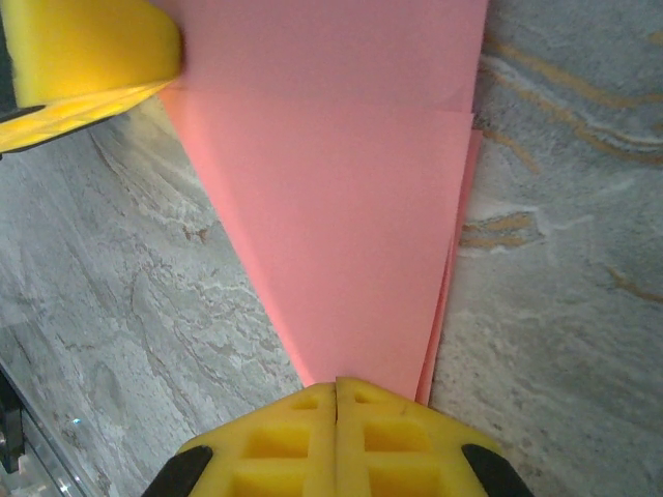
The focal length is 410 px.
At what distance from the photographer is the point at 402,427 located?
7.1 centimetres

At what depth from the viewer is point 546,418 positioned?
2.68 inches

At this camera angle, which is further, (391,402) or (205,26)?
(205,26)

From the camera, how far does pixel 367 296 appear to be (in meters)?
0.09

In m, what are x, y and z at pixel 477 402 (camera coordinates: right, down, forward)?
(0.027, 0.029, 0.075)

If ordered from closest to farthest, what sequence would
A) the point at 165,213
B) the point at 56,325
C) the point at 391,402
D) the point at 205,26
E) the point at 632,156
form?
the point at 632,156
the point at 391,402
the point at 205,26
the point at 165,213
the point at 56,325

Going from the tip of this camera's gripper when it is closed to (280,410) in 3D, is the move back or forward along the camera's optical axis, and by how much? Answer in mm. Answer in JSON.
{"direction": "back", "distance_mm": 17}

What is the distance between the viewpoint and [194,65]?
0.350ft

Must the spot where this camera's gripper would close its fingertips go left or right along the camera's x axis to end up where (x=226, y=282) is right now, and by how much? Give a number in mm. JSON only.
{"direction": "left", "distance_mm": 31}

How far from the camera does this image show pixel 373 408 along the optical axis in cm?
7.7

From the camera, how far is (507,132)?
64 millimetres

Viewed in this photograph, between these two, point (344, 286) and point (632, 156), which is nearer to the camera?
point (632, 156)

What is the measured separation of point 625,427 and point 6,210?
0.953ft

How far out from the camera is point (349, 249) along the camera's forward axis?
0.282 ft

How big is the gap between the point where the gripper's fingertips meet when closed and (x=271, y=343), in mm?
25

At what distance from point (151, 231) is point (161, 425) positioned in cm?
7.8

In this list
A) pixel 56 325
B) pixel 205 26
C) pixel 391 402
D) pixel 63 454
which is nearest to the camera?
pixel 391 402

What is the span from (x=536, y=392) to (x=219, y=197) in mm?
87

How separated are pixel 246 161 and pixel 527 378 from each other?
0.08 metres

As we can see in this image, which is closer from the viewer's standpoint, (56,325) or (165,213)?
(165,213)

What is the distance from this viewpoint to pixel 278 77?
9.0 centimetres

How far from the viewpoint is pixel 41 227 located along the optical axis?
200 mm

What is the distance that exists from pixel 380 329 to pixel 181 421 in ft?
0.33

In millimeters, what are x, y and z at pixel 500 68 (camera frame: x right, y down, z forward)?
(26, -28, 63)

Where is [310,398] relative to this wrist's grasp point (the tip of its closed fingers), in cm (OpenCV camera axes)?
(-0.6, -0.5, -1.1)

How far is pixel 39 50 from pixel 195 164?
0.04 m

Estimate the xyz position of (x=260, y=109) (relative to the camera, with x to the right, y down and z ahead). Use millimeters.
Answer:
(-17, -33, 95)
